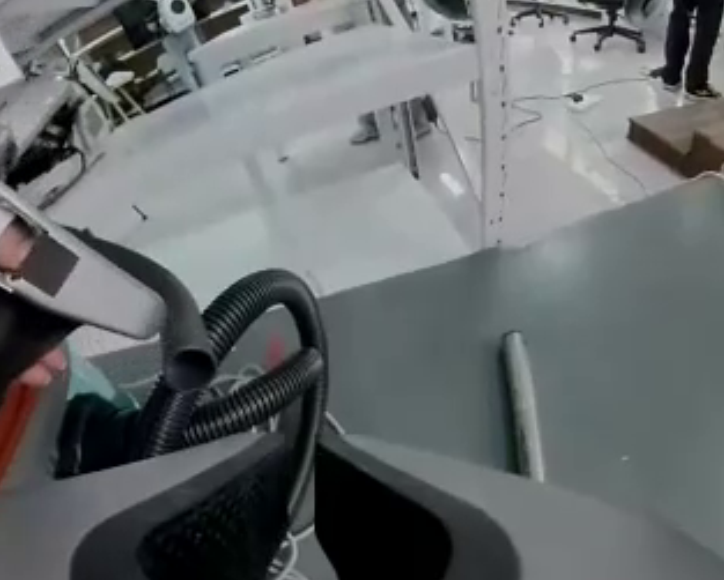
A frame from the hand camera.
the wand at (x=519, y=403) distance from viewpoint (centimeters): 48.1
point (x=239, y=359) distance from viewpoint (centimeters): 63.4
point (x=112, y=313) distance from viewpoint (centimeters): 12.4
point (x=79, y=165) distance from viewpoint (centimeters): 55.2
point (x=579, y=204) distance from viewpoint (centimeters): 118.2
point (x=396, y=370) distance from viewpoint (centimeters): 56.8
